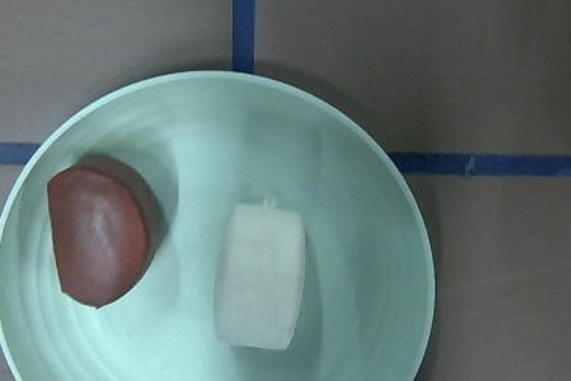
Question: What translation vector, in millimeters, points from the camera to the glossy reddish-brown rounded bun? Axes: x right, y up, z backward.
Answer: (-75, -12, -295)

